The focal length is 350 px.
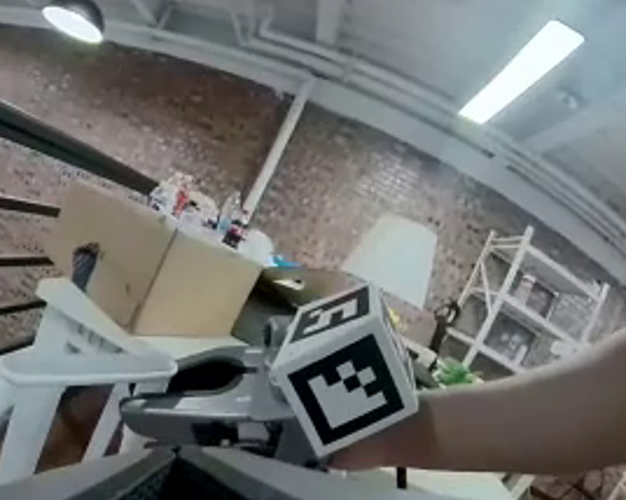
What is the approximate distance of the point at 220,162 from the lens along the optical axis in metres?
3.428

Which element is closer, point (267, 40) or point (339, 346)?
point (339, 346)

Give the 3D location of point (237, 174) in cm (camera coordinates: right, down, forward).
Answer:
(-71.4, -76.1, 344.2)

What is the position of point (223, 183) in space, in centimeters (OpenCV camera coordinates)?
(-85.6, -67.4, 342.8)

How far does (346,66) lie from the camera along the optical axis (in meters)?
3.093

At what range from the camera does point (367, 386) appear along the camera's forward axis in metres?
0.198

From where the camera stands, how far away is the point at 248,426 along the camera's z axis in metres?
0.213

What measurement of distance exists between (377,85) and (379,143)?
22.16 inches

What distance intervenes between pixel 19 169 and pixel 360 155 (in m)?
3.902

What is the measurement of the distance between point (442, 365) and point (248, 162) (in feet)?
8.474

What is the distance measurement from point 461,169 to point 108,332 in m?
3.744

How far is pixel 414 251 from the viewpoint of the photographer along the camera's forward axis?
89.3cm

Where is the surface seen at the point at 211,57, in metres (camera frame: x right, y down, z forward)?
(-0.930, -2.057, 3.420)

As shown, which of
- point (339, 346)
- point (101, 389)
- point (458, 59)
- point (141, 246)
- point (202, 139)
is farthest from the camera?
point (202, 139)

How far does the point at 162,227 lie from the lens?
0.372 meters

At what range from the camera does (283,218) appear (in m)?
3.454

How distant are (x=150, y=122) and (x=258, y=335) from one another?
3.525 meters

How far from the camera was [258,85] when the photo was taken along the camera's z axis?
3.478m

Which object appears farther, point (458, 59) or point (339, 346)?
point (458, 59)

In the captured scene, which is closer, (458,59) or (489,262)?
(458,59)

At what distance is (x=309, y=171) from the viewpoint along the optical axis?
3481 millimetres

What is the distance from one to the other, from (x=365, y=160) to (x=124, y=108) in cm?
256.4

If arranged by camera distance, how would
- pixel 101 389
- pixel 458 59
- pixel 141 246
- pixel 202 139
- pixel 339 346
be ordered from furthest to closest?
pixel 202 139
pixel 458 59
pixel 101 389
pixel 141 246
pixel 339 346
